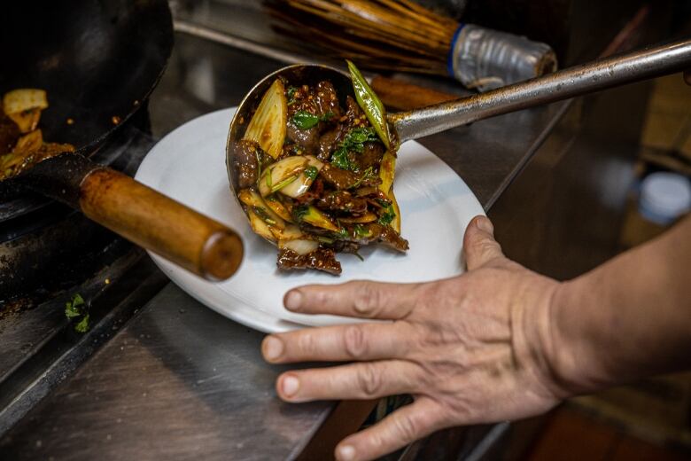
3D distance between point (363, 291) and the white container near (664, 197) ... 0.99 m
the white container camera range ... 1.62 m
the onion slice near (269, 121) camera range ... 0.84 m
shallower of the wooden wok handle near (160, 223) and the white ceramic plate ... the wooden wok handle
